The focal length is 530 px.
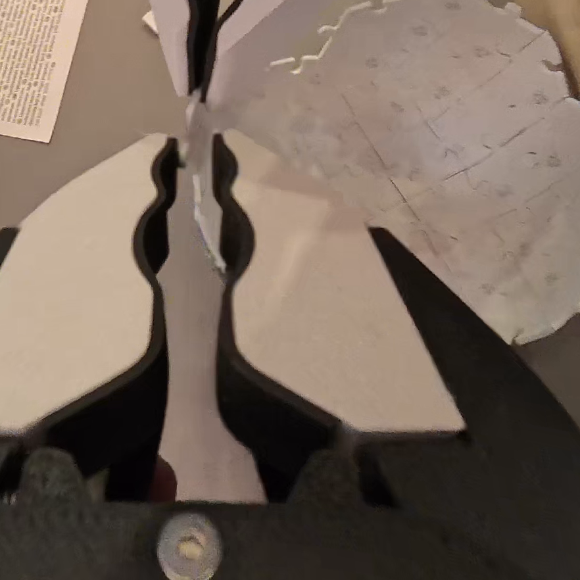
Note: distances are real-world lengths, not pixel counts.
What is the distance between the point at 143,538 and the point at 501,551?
0.116ft

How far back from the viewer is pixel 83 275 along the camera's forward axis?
8.0cm

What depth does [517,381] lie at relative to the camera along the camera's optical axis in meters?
0.079

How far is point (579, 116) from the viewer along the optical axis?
18.0cm

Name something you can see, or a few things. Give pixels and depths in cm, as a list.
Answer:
- half-built puzzle shell [451,150]: 21.4 cm

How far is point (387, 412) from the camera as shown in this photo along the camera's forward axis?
72mm

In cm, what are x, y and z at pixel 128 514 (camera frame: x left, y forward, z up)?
(1.7, 5.5, -2.1)

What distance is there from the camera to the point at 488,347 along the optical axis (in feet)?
0.269

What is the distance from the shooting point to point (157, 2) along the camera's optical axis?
104 mm

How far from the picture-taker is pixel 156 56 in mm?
243

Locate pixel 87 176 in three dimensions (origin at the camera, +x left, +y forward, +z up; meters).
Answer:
(0.041, 0.099, 0.023)

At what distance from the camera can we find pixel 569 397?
0.253m
